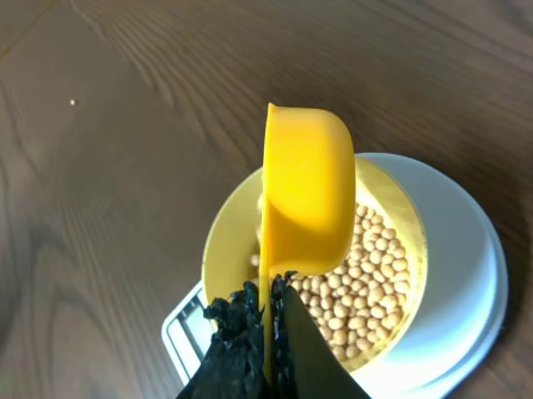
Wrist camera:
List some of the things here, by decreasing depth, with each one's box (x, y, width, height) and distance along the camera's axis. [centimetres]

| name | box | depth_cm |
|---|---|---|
| yellow bowl | [202, 158, 226, 215] | 23.6 |
| chickpea | [348, 317, 18, 13] | 20.2 |
| chickpea | [332, 330, 16, 15] | 20.1 |
| white kitchen scale | [161, 153, 347, 246] | 19.1 |

